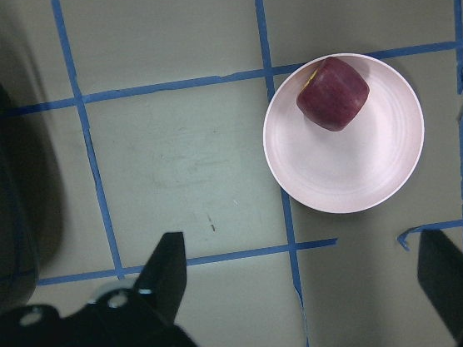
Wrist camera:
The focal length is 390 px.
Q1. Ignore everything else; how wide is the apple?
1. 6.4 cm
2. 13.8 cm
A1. 1

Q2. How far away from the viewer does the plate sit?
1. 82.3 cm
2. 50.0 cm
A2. 2

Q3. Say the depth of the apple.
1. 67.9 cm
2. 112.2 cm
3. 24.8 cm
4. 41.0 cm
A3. 4

